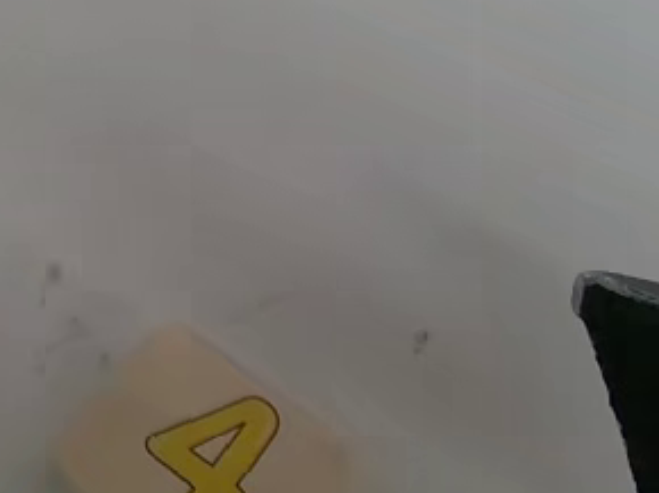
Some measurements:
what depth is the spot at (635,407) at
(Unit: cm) 9.4 centimetres.
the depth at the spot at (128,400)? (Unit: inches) 4.8 inches.
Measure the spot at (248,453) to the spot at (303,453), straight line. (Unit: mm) 8 millimetres.
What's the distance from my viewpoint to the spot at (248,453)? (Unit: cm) 12.2 centimetres.
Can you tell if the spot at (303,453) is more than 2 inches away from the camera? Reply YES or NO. YES.
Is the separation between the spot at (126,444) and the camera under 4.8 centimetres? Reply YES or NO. NO.
